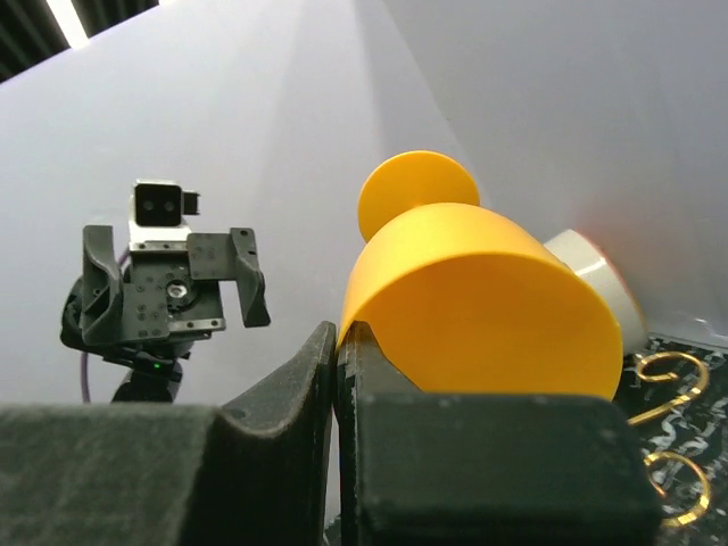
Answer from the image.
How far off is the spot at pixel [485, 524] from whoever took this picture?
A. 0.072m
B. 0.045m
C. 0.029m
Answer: C
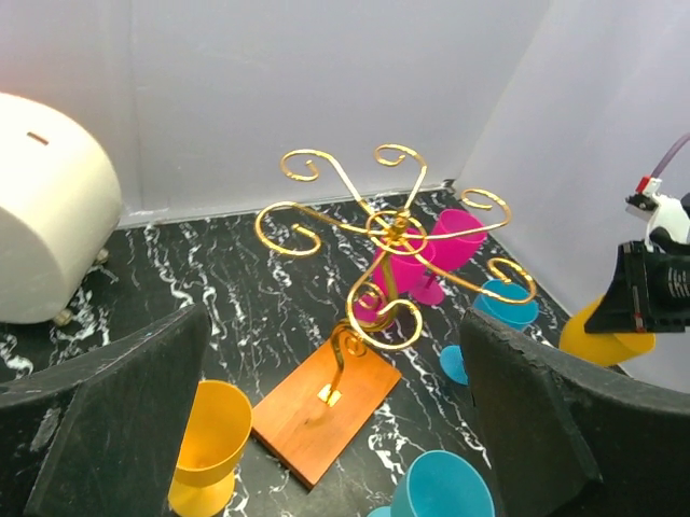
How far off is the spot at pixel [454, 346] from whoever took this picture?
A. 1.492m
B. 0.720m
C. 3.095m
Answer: B
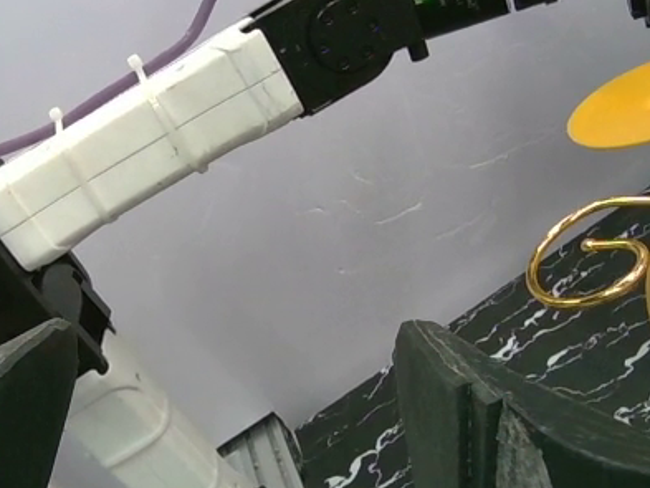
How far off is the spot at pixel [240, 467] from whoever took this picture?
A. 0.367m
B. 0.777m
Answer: B
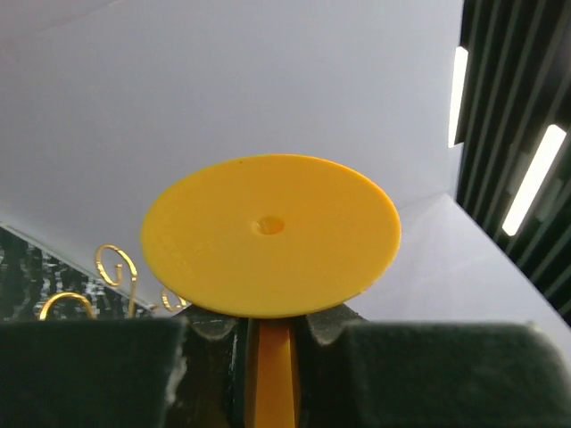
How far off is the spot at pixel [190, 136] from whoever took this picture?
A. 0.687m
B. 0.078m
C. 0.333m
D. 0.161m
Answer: A
